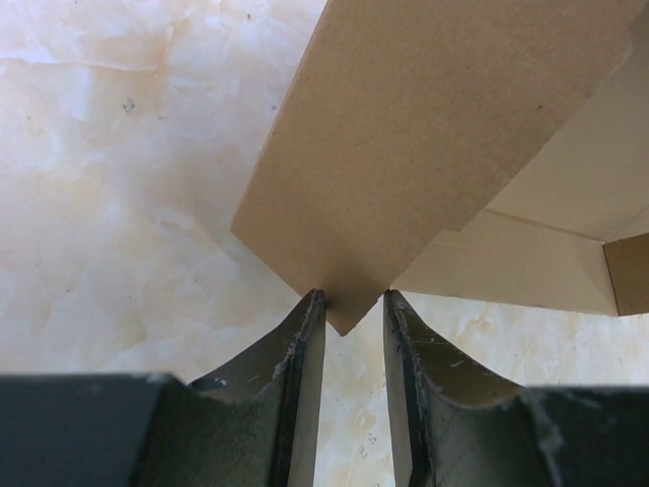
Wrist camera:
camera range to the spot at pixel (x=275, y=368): 8 cm
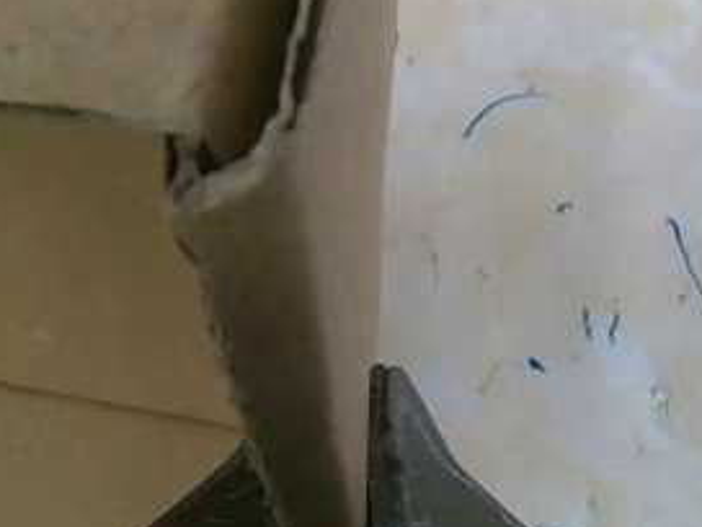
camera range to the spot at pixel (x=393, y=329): 23 cm
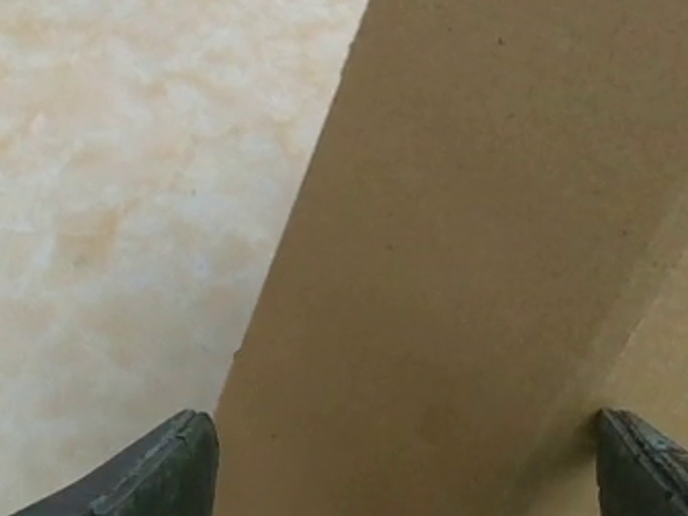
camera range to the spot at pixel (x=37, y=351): 45 cm
